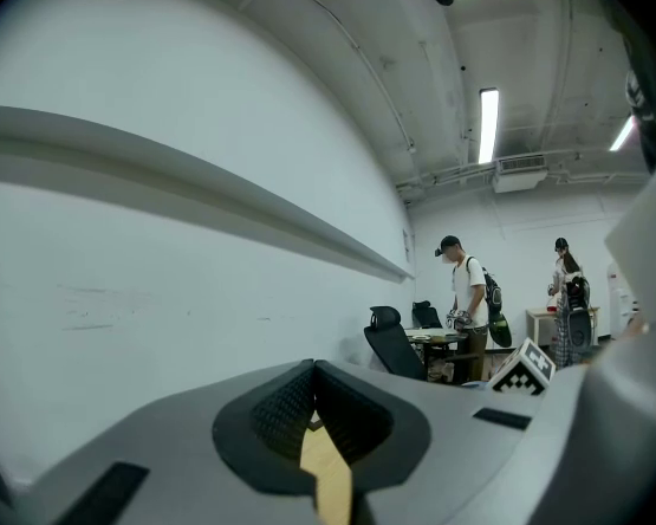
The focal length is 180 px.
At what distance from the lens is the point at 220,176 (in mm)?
497

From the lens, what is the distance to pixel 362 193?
59.19 inches

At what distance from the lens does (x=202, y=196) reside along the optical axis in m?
0.53

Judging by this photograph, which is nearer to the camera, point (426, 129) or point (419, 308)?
point (426, 129)

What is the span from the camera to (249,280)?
2.163 ft

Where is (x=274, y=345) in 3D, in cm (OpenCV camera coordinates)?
(-23.0, 36.6, 71.3)

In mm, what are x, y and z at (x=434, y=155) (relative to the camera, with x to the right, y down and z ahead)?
(1698, -1690, 2415)

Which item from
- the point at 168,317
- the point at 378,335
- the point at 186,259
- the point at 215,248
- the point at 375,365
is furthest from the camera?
the point at 375,365

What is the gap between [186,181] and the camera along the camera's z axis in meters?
0.47

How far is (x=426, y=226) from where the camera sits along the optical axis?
3.29m

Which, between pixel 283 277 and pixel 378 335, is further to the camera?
pixel 378 335

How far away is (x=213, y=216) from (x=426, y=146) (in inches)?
117.65

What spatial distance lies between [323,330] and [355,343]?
449 millimetres

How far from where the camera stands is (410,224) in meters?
3.45

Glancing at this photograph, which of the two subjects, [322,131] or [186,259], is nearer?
[186,259]

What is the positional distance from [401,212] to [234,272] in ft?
9.59

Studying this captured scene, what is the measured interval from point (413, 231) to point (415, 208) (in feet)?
1.59

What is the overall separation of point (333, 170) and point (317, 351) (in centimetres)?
114.8

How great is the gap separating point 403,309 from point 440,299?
96.8cm

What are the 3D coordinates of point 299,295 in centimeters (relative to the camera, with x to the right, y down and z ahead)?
(-14.2, 16.4, 88.0)

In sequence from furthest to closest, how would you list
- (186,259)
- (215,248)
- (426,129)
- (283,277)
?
1. (426,129)
2. (283,277)
3. (215,248)
4. (186,259)

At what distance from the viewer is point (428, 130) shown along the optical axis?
6.556 feet

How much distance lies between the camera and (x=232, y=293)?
0.59 m
